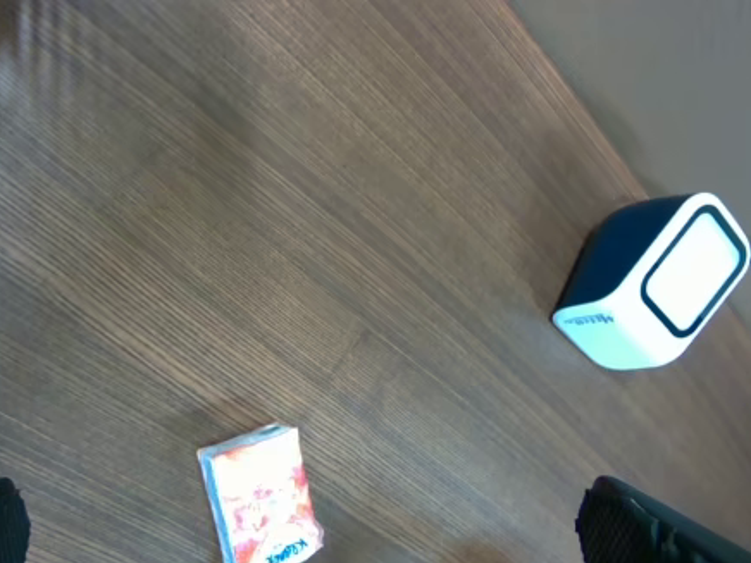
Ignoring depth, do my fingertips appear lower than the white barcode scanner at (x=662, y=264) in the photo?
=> yes
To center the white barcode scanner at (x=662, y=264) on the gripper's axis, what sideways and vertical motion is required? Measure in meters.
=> 0.250 to the right; 0.070 down
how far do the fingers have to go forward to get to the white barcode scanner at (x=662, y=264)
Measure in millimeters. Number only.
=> 297
